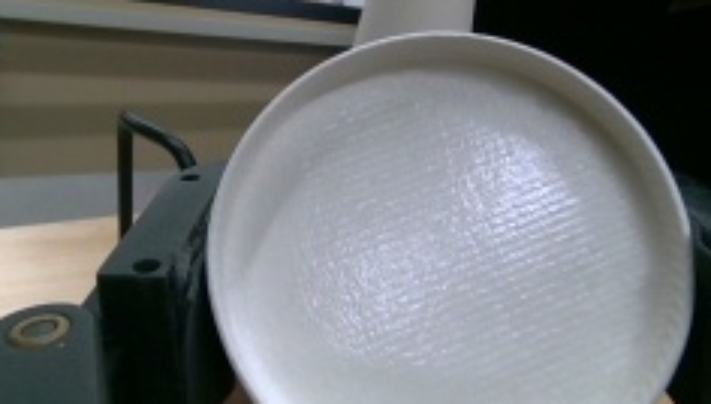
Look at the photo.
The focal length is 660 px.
What's the length of the vector from pixel (137, 82) to pixel (423, 402) in cm?
Answer:
160.5 centimeters.
Please identify which of pixel (326, 52) and pixel (423, 402) is nearest the camera.
Answer:
Pixel (423, 402).
How far is pixel (97, 257) from me, looking through this camera in cm?
Answer:
42.7 centimeters.
Which would the camera see as farther away: pixel (137, 82) or pixel (58, 275)?
Answer:
Pixel (137, 82).
What depth does the camera see pixel (558, 218) at in cm?
Answer:
8.7 centimeters.
How far apart, point to point, are pixel (97, 257) and pixel (558, 218) in cm?
Answer:
39.4 centimeters.
Let me check the distance from pixel (16, 296) to pixel (326, 52). I need it in cm.
Answer:
156.3 centimeters.
